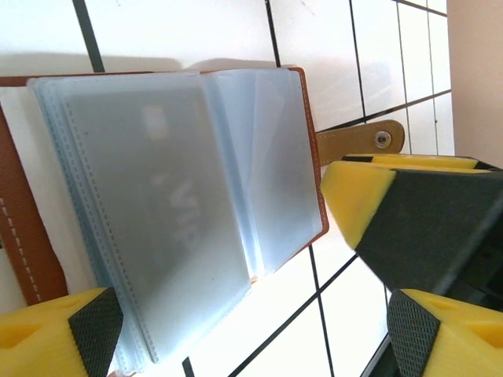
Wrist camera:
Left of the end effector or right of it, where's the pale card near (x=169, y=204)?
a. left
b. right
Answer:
a
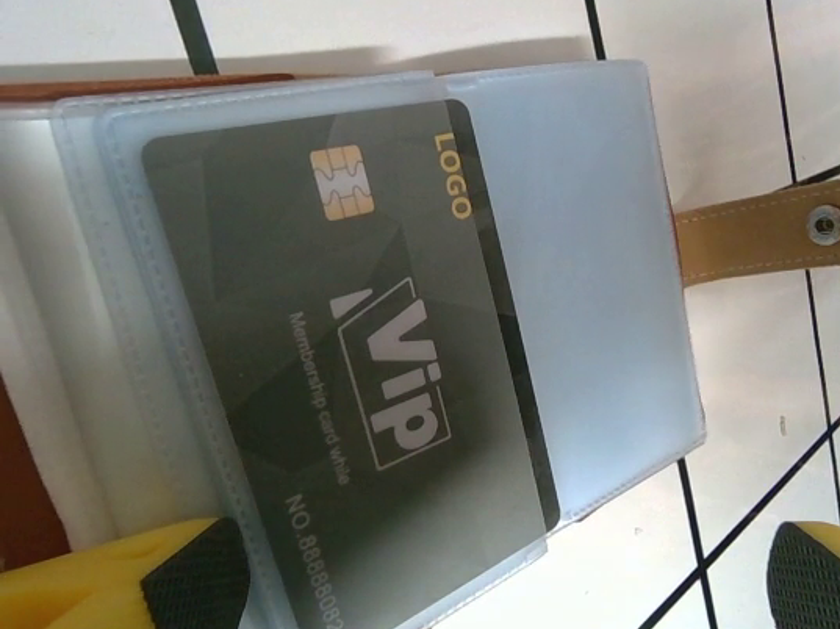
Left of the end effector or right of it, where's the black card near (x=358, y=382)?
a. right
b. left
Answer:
b
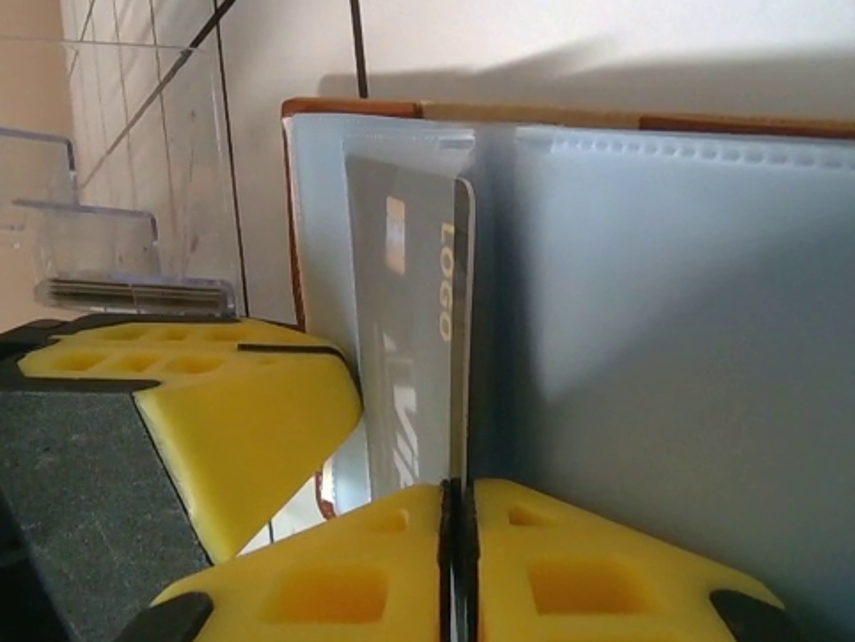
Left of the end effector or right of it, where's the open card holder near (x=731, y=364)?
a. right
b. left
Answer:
a
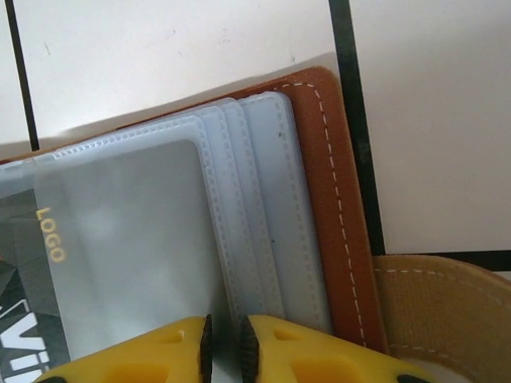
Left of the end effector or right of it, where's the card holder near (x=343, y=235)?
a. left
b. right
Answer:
b
